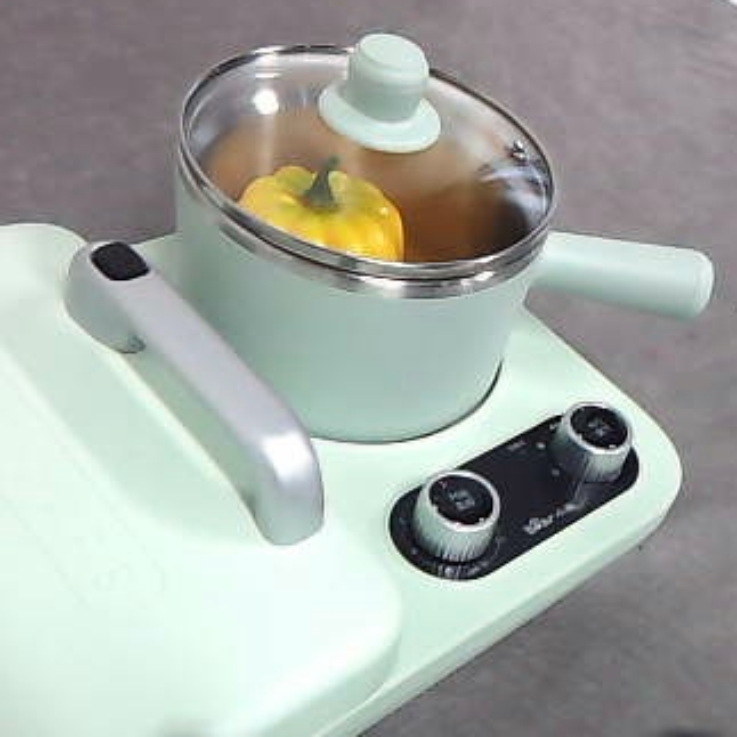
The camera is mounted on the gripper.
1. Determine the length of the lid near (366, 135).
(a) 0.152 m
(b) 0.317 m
a
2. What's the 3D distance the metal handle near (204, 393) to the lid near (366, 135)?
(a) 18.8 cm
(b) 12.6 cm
b
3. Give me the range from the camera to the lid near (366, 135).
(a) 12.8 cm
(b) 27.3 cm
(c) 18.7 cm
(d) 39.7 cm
d
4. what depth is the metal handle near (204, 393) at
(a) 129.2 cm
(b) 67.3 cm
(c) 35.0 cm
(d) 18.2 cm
c
